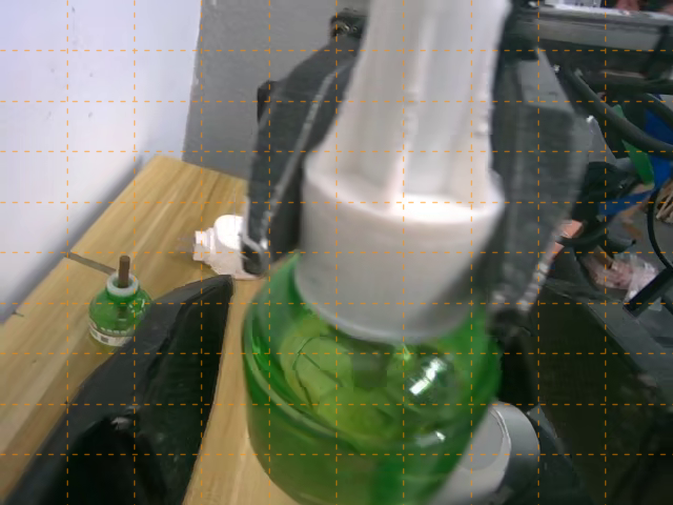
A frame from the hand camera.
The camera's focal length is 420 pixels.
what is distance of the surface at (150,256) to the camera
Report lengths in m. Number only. 0.409
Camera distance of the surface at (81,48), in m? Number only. 0.331
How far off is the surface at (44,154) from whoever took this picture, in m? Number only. 0.325
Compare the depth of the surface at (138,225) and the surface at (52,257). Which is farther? surface at (138,225)
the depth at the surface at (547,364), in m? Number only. 0.083
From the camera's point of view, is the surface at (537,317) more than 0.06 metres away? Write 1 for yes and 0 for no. 1
